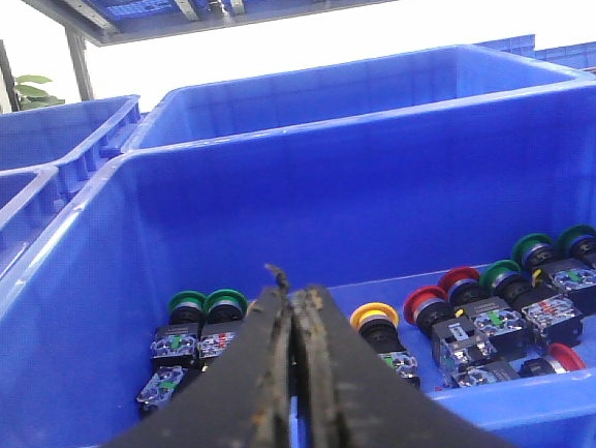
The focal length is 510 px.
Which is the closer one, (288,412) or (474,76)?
(288,412)

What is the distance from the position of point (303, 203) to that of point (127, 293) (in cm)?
16.3

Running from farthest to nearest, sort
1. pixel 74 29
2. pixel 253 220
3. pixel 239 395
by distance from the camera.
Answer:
pixel 74 29 > pixel 253 220 > pixel 239 395

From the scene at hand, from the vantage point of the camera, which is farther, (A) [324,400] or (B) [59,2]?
(B) [59,2]

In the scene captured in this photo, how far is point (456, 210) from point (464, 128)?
75mm

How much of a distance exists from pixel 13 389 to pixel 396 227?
32.7 cm

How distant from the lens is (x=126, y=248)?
1.248ft

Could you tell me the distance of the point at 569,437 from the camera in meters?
0.157

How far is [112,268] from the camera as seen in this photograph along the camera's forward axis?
0.347m

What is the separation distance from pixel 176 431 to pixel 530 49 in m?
1.651

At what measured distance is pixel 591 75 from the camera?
0.452 meters

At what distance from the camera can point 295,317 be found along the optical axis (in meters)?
0.111

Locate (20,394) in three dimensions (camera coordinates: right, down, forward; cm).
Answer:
(-12.0, 7.3, 22.2)

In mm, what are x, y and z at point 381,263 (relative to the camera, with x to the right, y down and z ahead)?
(78, 36, 474)

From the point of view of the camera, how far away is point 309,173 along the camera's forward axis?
0.431 meters

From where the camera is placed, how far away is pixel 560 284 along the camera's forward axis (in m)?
0.402

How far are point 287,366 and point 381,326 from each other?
11.87 inches

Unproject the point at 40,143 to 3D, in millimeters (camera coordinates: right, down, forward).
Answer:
(-362, -113, 708)

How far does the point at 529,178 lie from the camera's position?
1.479ft

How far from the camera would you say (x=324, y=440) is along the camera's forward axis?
7.3 cm

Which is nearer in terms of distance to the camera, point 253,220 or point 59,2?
point 253,220

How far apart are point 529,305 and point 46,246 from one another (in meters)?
0.331

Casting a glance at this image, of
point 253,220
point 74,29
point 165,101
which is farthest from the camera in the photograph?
point 74,29
